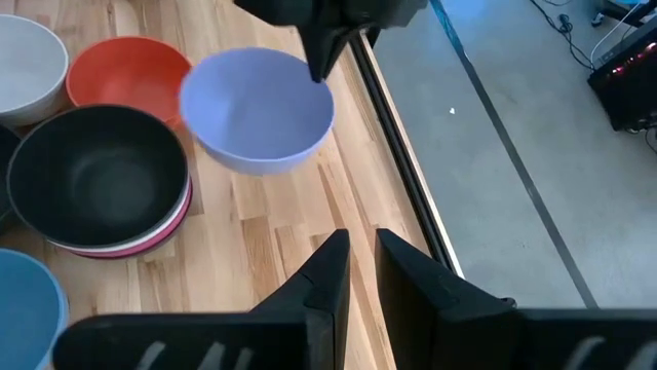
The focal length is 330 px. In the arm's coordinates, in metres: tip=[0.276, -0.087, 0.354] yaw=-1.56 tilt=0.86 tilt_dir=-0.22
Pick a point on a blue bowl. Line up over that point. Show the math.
Blue bowl: at (33, 298)
Where the gripper would land: (270, 324)
Offset right in the image ≈ -0.252 m
Offset up in the image ≈ 0.018 m
Image right, in the arm's axes = (cos(yaw), sin(yaw)) = (cos(-1.56), sin(-1.56)) = (0.011, -1.000)
Image up, in the arm's axes = (-sin(yaw), cos(yaw)) = (1.000, 0.011)
Move = offset right × image right + offset up × image up = -0.252 × (0.011, -1.000) + 0.018 × (1.000, 0.011) = (0.015, 0.252) m
Goal = tip + move = (0.276, -0.087) + (0.015, 0.252) = (0.291, 0.165) m
Distance to move = √(0.015² + 0.252²) = 0.252 m
Lined up to begin with (within 0.02 m)? 0.252 ≥ 0.02, so no
